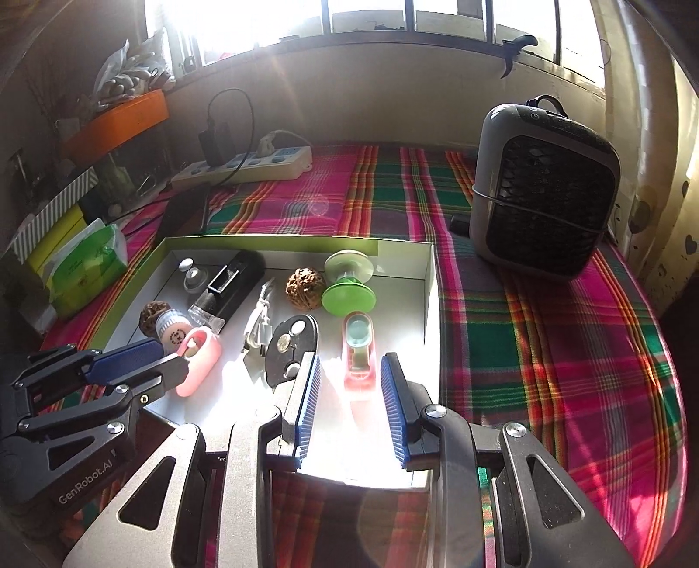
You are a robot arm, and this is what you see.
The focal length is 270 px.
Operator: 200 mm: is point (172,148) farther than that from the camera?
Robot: yes
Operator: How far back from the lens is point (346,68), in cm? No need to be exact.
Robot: The camera is 33 cm from point (346,68).
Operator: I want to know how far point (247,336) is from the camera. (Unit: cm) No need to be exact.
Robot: About 16 cm.
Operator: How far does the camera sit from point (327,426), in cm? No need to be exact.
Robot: It's 13 cm away.
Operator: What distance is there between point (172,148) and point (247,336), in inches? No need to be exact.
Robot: Estimated: 22 in.
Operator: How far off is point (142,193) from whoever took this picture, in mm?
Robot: Looks like 404 mm.
